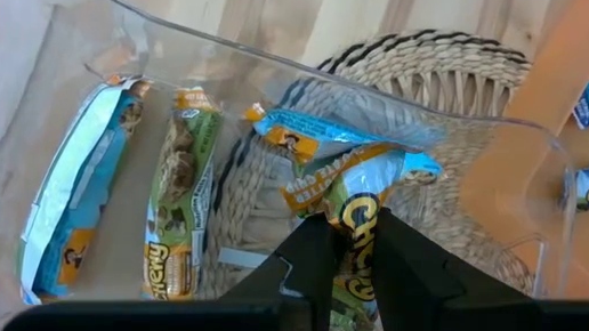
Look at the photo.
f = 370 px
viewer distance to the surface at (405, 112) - 25.7 cm
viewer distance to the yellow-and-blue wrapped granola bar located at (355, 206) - 9.4 cm
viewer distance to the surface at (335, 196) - 9.6 cm
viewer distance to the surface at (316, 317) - 6.1 cm
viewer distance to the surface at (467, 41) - 26.5 cm
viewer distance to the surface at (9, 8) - 21.4 cm
